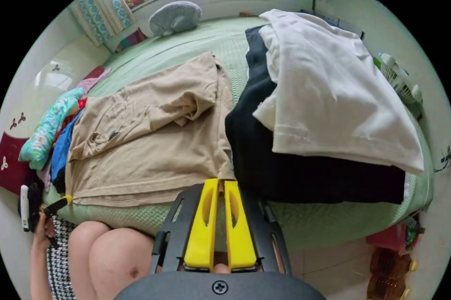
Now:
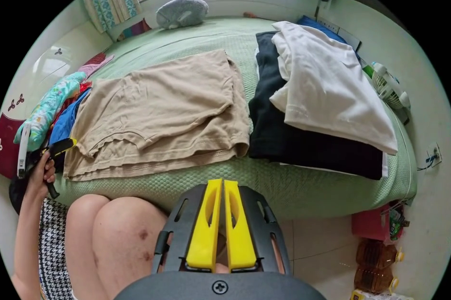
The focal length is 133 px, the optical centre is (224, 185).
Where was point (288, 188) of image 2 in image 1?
[286, 224]
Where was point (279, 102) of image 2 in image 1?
[266, 120]
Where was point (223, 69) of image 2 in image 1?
[209, 74]
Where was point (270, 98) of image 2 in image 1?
[254, 114]
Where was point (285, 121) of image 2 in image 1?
[274, 151]
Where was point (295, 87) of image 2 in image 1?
[286, 95]
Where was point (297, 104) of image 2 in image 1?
[290, 124]
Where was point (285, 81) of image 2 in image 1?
[275, 85]
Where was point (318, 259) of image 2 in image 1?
[329, 270]
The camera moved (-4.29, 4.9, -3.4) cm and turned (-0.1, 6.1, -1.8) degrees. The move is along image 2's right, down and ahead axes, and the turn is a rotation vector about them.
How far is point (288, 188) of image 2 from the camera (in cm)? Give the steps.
In image 1: (286, 224)
Lens distortion: too large to triangulate
Depth: about 20.6 cm
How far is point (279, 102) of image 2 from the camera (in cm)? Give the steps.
In image 1: (266, 120)
Lens distortion: too large to triangulate
Depth: about 14.0 cm
